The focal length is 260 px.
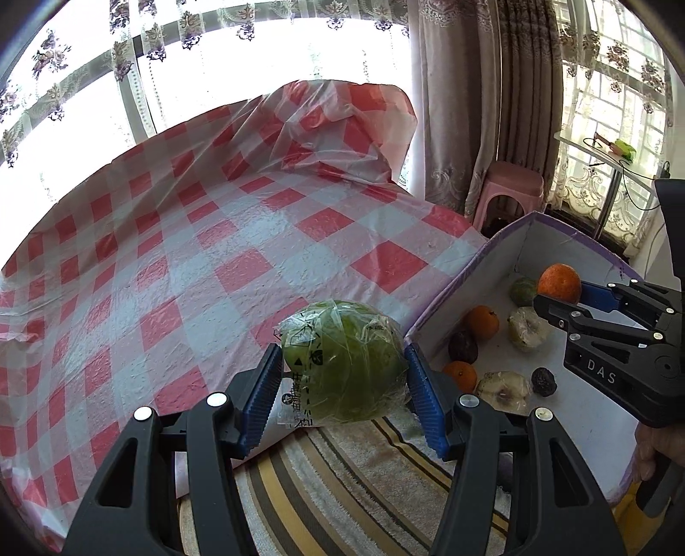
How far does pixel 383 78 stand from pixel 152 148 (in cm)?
80.7

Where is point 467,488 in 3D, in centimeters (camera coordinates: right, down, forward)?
(2.8, 4.6, 4.1)

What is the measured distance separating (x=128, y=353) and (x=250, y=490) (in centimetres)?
20.0

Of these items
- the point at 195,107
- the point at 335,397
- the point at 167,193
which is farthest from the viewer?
the point at 195,107

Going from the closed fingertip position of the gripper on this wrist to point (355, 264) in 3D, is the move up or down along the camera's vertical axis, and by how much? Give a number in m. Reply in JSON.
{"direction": "up", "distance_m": 0.054}

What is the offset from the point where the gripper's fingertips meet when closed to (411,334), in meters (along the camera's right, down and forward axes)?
(0.050, 0.002, 0.056)

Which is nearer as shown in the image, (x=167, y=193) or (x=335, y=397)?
(x=335, y=397)

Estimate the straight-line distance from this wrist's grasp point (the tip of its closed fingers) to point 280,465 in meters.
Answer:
0.095

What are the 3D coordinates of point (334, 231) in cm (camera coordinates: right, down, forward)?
(-1.1, -6.2, 30.4)

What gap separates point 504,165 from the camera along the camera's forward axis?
965mm

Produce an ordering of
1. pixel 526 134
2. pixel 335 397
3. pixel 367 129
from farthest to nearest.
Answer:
pixel 526 134
pixel 367 129
pixel 335 397

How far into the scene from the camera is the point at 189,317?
0.768 feet

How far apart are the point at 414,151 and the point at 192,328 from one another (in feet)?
3.663

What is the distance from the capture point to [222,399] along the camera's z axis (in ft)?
0.234

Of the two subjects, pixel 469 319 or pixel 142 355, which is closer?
pixel 142 355

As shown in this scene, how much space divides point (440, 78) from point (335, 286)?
0.951m

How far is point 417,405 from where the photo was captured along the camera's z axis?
0.305 feet

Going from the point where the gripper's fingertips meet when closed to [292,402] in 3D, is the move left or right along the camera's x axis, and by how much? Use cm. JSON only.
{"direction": "left", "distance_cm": 2.0}

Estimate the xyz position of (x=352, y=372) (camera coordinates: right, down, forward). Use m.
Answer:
(0.003, 0.033, 0.095)

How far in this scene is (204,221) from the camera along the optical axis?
1.244 ft

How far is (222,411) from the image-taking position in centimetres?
6.8

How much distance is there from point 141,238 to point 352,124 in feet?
1.418

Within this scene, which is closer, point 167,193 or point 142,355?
point 142,355

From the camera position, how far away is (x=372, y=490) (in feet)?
0.382

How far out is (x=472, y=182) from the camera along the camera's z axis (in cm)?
99.4

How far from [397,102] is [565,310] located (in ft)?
1.273

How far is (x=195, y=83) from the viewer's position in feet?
1.482
